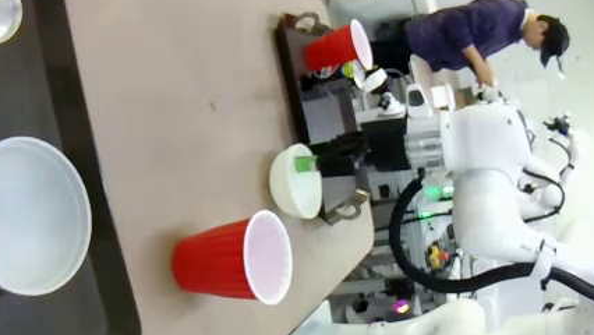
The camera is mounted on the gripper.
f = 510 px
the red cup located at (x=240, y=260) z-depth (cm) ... 48.8
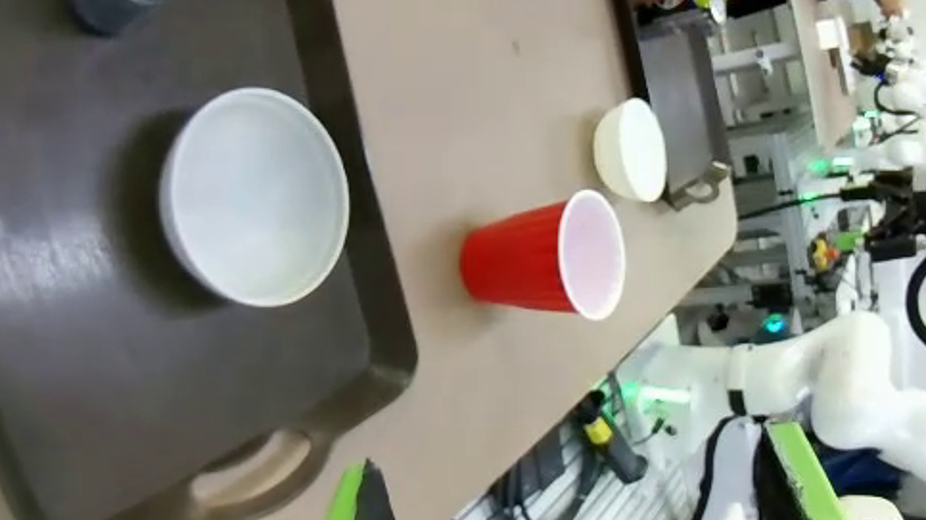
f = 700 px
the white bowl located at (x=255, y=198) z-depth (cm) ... 36.8
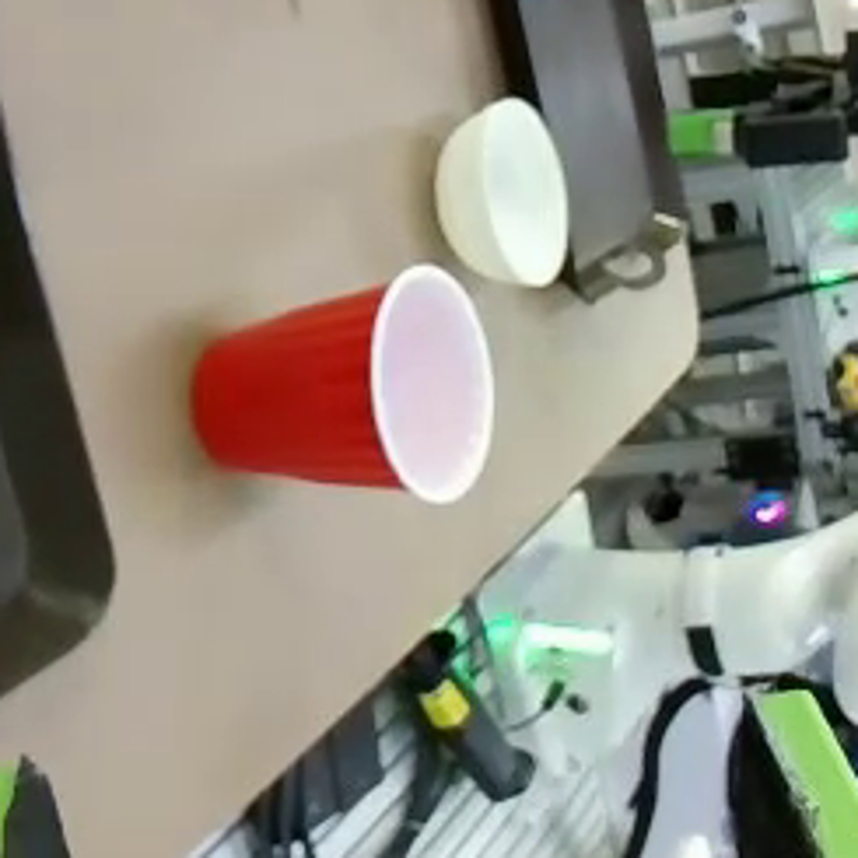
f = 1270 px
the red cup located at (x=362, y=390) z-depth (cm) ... 48.8
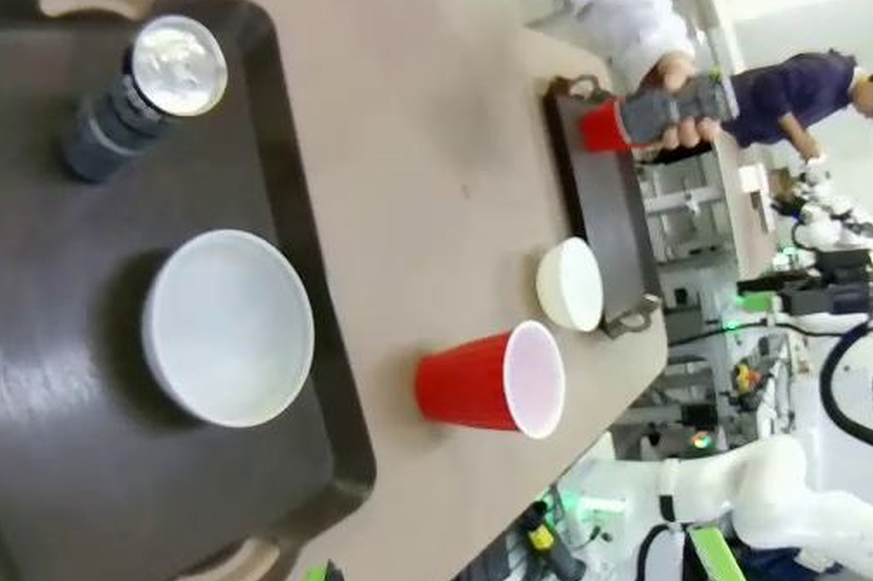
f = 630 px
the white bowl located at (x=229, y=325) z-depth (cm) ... 36.8
